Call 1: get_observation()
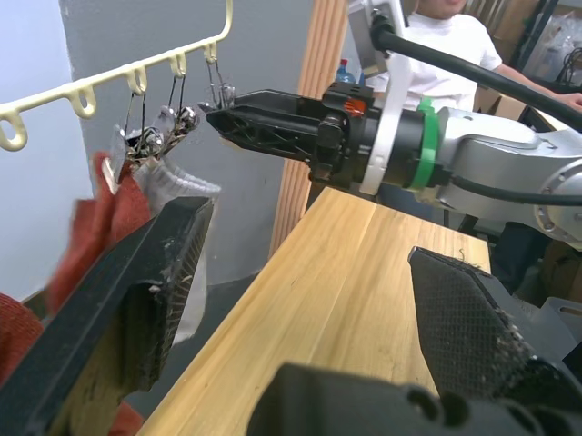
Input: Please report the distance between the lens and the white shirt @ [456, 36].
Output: 99.9 cm
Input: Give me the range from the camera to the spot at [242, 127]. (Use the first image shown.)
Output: 21.1 cm
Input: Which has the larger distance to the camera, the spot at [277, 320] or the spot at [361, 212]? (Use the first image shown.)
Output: the spot at [361, 212]
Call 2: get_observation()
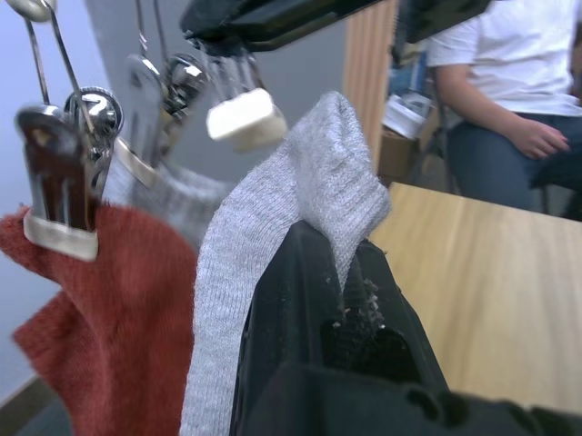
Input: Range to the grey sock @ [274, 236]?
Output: 9.8 cm
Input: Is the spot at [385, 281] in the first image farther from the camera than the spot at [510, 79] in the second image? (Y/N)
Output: N
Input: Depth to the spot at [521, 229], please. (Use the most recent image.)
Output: 36.5 cm
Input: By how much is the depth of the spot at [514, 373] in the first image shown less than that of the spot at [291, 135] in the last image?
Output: 4.6 cm
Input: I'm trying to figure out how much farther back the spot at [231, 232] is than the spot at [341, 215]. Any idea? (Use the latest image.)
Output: 2.5 cm
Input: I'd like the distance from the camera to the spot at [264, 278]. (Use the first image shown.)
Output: 45.3 cm
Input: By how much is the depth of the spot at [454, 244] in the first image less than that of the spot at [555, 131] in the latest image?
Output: 35.7 cm
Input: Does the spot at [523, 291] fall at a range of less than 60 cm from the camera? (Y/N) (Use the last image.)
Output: Y
